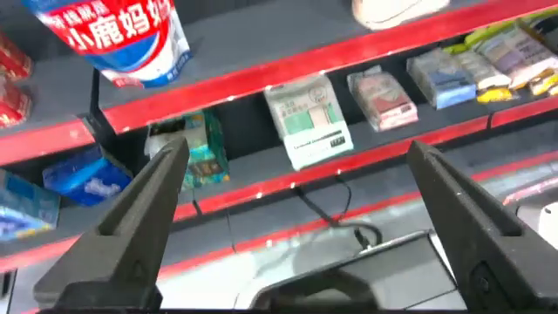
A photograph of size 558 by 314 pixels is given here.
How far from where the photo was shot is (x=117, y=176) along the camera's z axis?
70.9cm

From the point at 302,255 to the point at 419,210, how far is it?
0.502 metres

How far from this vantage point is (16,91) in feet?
1.274

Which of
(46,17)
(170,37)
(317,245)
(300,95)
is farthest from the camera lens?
(317,245)

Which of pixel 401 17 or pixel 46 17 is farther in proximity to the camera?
pixel 401 17

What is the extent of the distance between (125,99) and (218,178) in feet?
1.159

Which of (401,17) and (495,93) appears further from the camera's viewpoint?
(495,93)

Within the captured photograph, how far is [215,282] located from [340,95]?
2.568 feet

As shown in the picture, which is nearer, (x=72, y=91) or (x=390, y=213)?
(x=72, y=91)

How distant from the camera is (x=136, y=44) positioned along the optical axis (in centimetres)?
36.0

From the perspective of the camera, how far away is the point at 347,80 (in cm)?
86.1

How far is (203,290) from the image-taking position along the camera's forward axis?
3.381ft

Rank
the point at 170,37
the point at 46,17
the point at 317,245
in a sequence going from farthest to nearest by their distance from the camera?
1. the point at 317,245
2. the point at 170,37
3. the point at 46,17

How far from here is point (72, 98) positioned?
0.412m

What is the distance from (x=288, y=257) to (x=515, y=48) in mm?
974

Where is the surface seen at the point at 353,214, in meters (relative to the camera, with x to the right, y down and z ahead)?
(0.284, 0.198, 1.081)

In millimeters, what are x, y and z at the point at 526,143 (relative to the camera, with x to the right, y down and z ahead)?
(1015, -77, 1161)

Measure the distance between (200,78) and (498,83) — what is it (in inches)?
34.24

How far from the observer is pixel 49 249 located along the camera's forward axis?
27.91 inches

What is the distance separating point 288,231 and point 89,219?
24.06 inches

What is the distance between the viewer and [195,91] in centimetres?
41.7

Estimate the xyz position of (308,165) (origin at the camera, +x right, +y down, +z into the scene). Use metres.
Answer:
(0.077, 0.009, 0.741)

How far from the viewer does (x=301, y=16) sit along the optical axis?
1.497 ft
